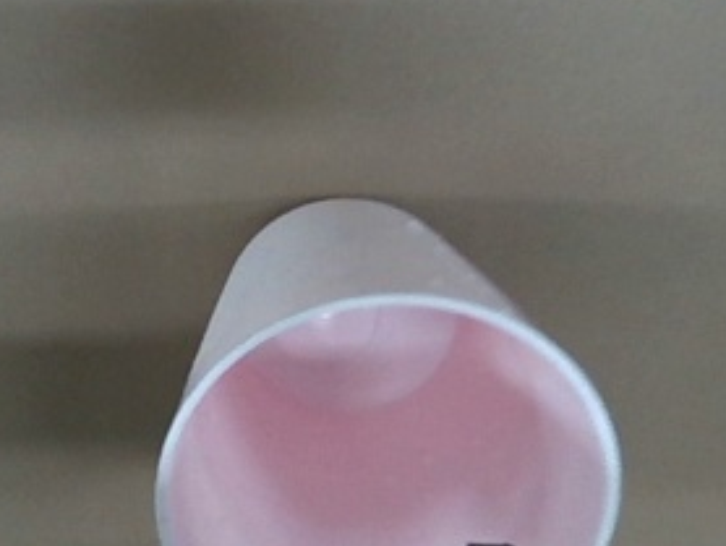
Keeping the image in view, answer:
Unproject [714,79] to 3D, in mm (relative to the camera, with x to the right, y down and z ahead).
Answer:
(79, -45, 239)

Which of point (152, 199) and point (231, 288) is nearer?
point (231, 288)

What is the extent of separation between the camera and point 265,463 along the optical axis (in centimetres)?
22.8

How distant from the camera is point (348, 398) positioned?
256mm

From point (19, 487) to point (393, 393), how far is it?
9.9 cm

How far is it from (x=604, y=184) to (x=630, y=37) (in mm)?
35

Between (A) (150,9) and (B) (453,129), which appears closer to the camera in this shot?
(A) (150,9)

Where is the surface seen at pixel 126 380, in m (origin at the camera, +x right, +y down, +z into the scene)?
(-0.059, 0.026, 0.249)

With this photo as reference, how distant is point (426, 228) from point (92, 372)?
3.51 inches

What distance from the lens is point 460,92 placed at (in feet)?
0.762

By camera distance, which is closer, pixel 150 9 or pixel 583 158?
pixel 150 9

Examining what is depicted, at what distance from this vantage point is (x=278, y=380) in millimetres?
253

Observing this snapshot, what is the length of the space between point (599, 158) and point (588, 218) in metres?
0.015

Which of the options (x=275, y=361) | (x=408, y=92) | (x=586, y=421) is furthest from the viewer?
(x=275, y=361)

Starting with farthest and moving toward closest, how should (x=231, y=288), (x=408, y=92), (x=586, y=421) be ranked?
1. (x=408, y=92)
2. (x=231, y=288)
3. (x=586, y=421)

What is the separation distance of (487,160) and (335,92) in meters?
0.039

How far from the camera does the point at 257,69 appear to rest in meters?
0.224

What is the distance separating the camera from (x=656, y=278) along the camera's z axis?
257mm

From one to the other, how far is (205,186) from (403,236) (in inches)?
2.02

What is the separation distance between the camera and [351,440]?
0.246m

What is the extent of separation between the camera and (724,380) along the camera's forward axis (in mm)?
270

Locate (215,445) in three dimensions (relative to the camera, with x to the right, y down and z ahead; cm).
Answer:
(-3.1, 3.6, 21.1)

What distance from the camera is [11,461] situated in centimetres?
25.4
